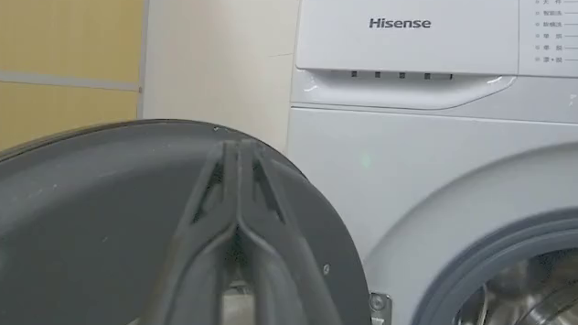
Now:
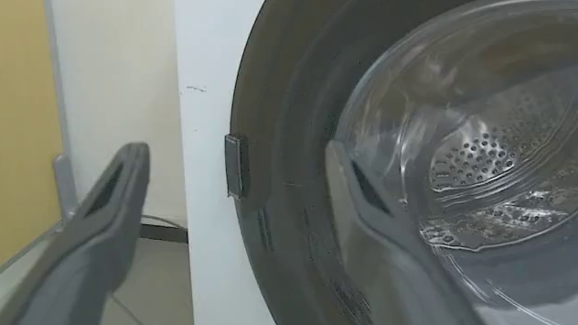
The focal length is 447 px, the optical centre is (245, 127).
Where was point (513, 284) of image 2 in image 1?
out of view
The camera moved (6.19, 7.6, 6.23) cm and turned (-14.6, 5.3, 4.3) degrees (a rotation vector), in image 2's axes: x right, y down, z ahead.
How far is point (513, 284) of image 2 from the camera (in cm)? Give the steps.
In image 1: out of view, so can't triangulate
Depth by eye ≈ 44.4 cm
